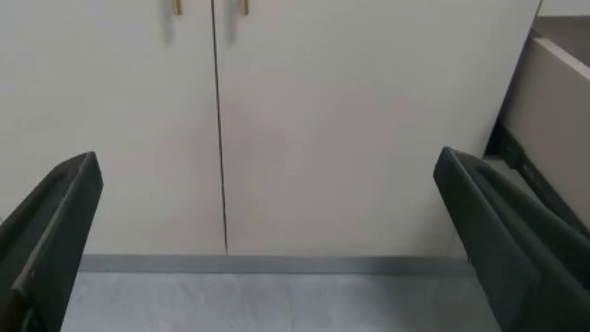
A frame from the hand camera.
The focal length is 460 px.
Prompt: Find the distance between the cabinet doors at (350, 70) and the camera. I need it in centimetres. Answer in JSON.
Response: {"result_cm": 63.9}

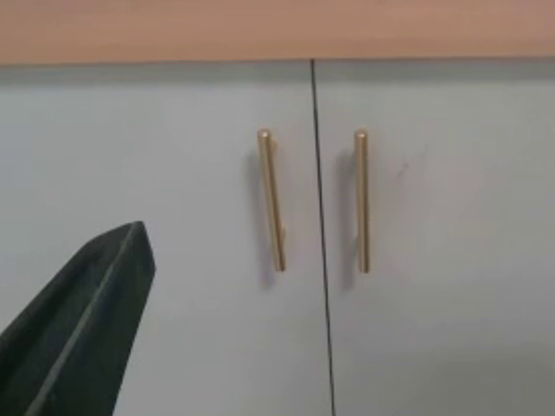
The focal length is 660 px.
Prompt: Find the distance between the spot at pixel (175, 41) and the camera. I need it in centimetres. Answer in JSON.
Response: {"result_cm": 53.6}

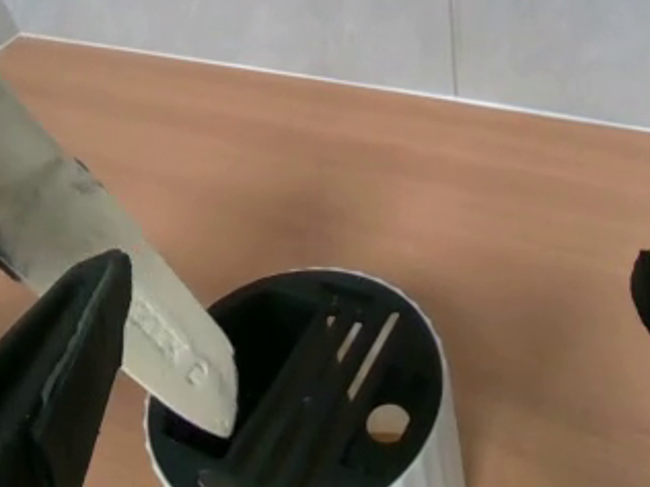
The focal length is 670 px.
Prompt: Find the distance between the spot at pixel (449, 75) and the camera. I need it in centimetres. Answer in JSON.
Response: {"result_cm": 74.4}

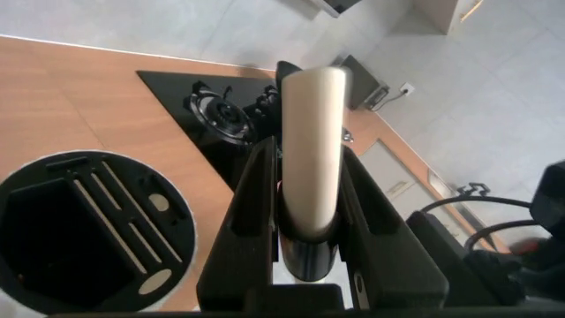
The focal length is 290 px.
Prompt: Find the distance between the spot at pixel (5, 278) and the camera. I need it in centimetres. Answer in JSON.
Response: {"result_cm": 15.4}

